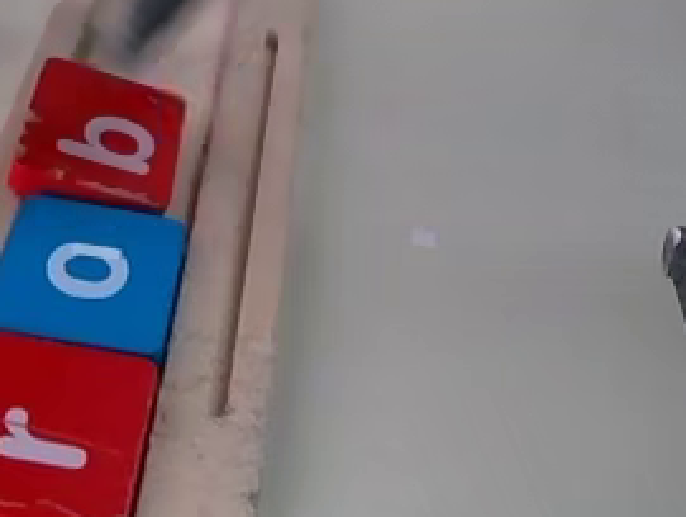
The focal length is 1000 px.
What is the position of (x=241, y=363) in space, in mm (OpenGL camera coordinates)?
(-19, -19, -180)

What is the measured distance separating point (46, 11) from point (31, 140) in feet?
0.165

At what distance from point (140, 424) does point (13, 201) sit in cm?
5.6

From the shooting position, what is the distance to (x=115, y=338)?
6.81 inches

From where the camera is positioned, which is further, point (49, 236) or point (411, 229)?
point (411, 229)

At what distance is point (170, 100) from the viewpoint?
21.2cm

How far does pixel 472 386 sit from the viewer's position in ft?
0.634

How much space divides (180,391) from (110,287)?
23mm

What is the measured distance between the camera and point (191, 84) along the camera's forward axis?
0.736ft

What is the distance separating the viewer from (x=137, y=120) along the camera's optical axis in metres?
0.206

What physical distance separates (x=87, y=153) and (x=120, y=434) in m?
0.063

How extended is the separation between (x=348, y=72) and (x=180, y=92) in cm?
4.4

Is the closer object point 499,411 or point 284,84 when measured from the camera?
point 499,411

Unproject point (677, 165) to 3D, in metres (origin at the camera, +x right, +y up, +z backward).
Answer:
(0.080, 0.023, -0.251)

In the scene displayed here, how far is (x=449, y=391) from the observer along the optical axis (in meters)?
0.191

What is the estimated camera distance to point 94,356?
0.170 metres

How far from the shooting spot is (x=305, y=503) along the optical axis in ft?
0.556

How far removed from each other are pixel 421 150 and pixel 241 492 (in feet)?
0.322

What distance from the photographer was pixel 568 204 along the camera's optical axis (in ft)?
0.764

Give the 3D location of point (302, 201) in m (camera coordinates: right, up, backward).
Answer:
(-0.009, 0.012, -0.212)
